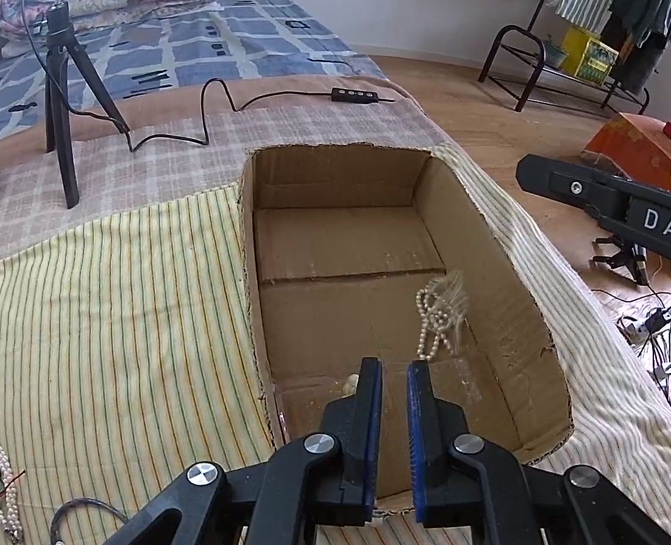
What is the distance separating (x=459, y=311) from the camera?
0.930 feet

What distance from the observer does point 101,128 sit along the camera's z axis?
0.387 m

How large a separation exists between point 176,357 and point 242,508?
0.184 metres

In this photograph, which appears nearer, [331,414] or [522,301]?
[331,414]

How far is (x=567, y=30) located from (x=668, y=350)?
1.828m

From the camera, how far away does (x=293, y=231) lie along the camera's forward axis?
0.308 metres

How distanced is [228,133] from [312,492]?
0.414m

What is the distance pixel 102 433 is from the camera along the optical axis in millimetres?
188

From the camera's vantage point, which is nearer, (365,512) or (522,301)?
(365,512)

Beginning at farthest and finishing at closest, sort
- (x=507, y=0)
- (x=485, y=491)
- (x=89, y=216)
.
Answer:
(x=507, y=0), (x=89, y=216), (x=485, y=491)

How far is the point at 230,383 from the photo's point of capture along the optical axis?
0.741 ft

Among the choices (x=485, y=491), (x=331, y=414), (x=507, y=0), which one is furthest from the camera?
(x=507, y=0)

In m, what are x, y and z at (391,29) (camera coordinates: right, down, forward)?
(0.231, -1.188, 1.547)

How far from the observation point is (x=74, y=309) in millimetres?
236

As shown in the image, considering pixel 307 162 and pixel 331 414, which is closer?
pixel 331 414

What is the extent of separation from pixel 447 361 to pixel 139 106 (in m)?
0.486

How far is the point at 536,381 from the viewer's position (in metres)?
0.213

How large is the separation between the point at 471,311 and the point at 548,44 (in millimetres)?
1888

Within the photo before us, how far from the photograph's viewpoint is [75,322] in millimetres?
230

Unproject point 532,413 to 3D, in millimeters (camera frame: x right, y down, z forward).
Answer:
(126, 93, 209)

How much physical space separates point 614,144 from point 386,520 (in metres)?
1.638

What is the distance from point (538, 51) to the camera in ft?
5.355

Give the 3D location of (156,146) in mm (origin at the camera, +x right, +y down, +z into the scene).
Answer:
(-205, -139, 372)
